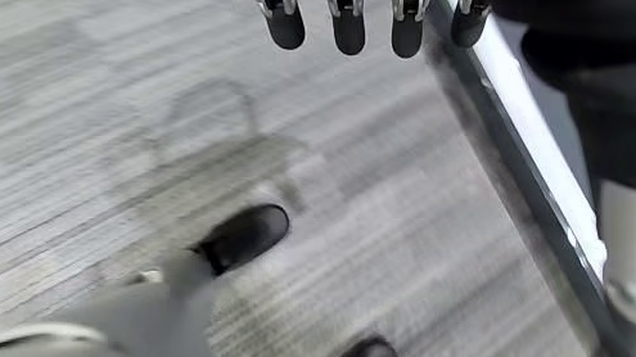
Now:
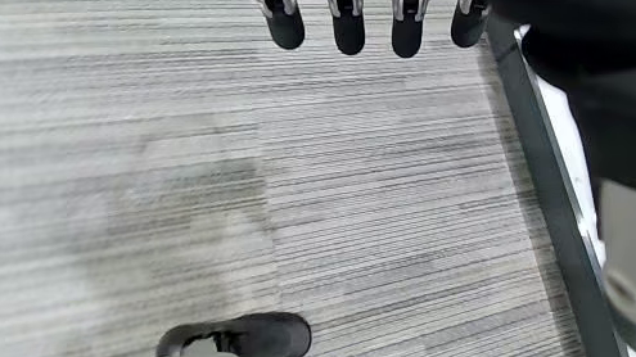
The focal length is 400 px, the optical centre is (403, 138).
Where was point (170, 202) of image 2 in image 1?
[8, 84]
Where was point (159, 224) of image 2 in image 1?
[6, 108]
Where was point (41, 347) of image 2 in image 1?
out of view
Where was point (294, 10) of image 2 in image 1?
on the gripper
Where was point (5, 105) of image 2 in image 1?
out of view
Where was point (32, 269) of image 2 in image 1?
out of view
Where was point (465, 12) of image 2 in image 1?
on the gripper
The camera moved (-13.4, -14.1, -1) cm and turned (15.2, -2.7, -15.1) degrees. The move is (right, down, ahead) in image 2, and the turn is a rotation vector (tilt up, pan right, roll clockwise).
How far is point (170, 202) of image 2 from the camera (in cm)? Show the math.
Match in image 1: (8, 84)
Lens distortion: small
With the camera's turn undone = (8, 84) rotated by (-15.2, 2.7, 15.1) degrees = (67, 98)
Disparity in y = 98 - 202 = -104 px
Pixels from centre = 98 - 138 = -40 px
Depth = (focal length × move down - pixels from centre × move ahead) / disparity = (400 × (-14.1) - (-40) × (-1)) / (-104) = (-5640 - 40) / (-104) = -5680 / (-104) = 54.6 cm
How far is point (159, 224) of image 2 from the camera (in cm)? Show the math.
Match in image 1: (6, 108)
Lens distortion: small
With the camera's turn undone = (6, 108) rotated by (-15.2, 2.7, 15.1) degrees = (55, 118)
Disparity in y = 118 - 224 = -106 px
Pixels from centre = 118 - 138 = -20 px
Depth = (focal length × move down - pixels from centre × move ahead) / disparity = (400 × (-14.1) - (-20) × (-1)) / (-106) = (-5640 - 20) / (-106) = -5660 / (-106) = 53.4 cm
